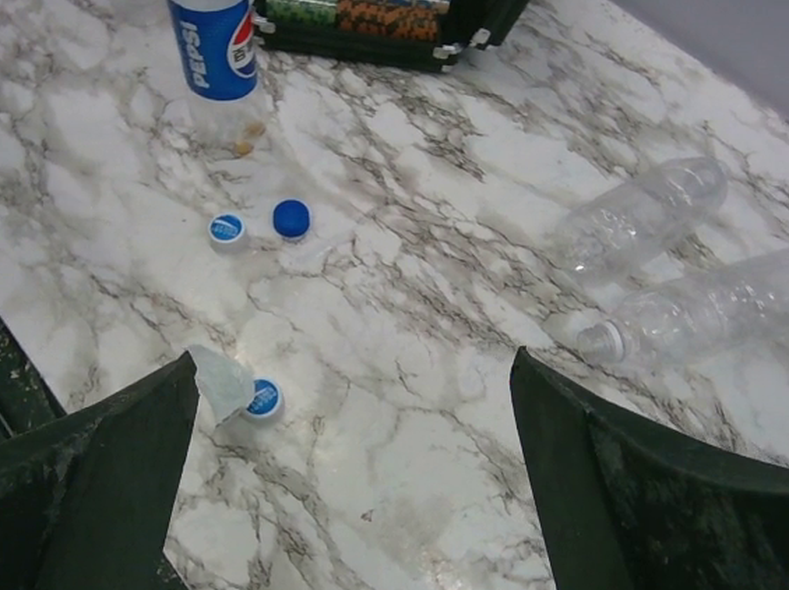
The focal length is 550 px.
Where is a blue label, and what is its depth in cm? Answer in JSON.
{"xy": [214, 41], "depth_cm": 37.5}
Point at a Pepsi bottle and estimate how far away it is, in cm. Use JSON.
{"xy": [208, 2], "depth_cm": 35.2}
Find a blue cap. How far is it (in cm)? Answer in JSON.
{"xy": [292, 212], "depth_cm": 44.3}
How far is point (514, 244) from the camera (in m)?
0.465
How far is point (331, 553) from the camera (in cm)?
34.3
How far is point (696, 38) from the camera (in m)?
0.606
